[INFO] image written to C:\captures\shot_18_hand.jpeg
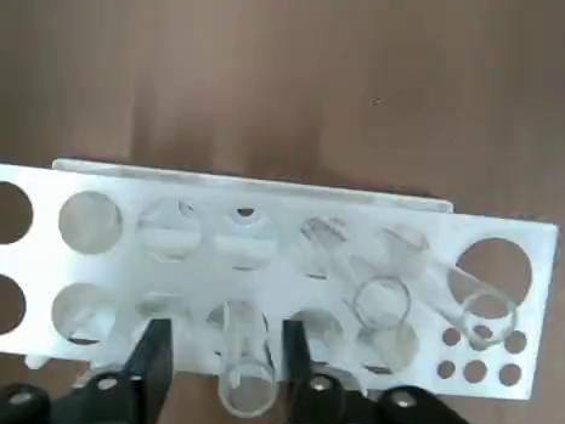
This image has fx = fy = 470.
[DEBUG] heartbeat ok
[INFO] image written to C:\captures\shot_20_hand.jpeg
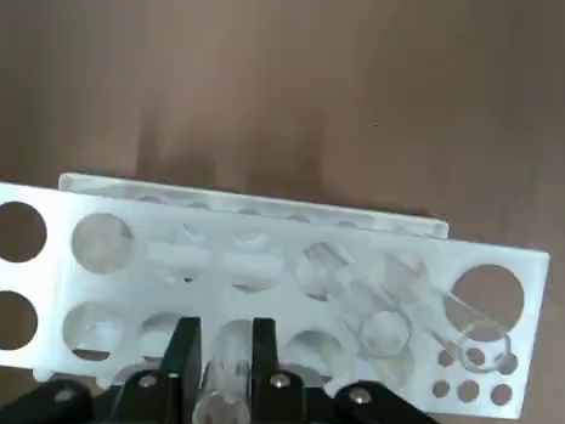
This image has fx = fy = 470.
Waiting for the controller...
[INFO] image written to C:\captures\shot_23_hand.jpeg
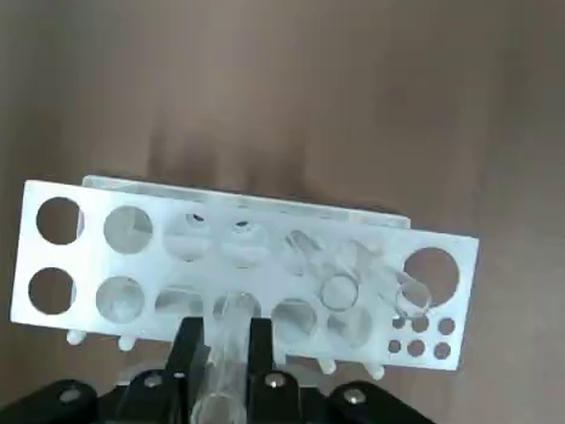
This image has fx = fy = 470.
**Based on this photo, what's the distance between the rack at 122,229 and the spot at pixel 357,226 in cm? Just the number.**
11.5

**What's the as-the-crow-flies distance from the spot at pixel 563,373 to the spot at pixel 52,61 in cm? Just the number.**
42.5

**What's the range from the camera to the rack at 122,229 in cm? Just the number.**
22.4

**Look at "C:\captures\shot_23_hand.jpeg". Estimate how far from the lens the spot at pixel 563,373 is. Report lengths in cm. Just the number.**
36.4

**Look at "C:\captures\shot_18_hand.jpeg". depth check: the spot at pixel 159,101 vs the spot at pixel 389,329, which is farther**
spot at pixel 159,101

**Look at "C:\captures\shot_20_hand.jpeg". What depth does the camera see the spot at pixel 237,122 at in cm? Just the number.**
26.8

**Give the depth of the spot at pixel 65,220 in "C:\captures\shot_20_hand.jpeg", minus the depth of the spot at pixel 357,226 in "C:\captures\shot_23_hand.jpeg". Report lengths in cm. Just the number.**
-6.4

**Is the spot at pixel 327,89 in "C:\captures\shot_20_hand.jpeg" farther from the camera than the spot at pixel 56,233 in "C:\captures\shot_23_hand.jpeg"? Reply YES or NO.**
NO

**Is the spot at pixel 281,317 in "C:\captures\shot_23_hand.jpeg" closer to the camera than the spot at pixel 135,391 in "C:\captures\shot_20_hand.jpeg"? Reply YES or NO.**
NO

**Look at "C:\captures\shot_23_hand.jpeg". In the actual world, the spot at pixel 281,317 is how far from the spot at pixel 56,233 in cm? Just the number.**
17.2

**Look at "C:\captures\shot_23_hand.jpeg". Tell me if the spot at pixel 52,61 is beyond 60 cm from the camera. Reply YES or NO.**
NO

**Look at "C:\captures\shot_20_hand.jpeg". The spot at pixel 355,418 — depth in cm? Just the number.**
10.1

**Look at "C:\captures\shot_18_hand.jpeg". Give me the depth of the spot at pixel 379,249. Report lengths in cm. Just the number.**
17.9

